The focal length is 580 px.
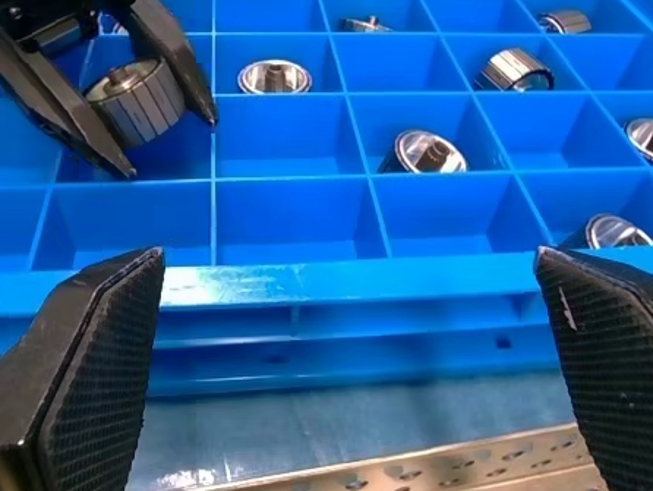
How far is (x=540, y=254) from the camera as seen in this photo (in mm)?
102

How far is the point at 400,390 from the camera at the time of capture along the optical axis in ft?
0.635

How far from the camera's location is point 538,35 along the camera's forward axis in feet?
0.912

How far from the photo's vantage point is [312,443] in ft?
0.591

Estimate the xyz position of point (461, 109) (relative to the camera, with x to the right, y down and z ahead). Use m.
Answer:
(0.058, -0.058, 0.244)

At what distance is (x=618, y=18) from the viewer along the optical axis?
0.977 feet

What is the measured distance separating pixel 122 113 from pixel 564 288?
154 millimetres

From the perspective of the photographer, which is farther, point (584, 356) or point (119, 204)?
point (119, 204)

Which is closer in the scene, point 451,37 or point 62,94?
point 62,94

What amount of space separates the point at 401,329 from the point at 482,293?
0.024m

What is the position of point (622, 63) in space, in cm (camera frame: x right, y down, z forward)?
(14.8, -9.1, 28.9)

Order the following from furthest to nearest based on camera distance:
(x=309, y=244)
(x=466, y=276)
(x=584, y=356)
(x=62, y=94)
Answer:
1. (x=309, y=244)
2. (x=62, y=94)
3. (x=466, y=276)
4. (x=584, y=356)

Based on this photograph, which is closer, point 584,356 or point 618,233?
point 584,356

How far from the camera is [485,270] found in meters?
0.156

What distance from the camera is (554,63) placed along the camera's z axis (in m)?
0.273

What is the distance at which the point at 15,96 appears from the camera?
18.2cm

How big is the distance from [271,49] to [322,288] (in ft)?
0.506

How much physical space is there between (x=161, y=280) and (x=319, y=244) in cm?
12.3

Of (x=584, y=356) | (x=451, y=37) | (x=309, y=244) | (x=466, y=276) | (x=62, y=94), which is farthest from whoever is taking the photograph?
(x=451, y=37)

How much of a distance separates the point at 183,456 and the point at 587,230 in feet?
0.501

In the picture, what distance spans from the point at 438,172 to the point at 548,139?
8.4 cm

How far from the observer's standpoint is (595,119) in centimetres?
24.6

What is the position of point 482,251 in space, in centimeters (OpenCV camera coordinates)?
(6.0, 0.2, 22.5)
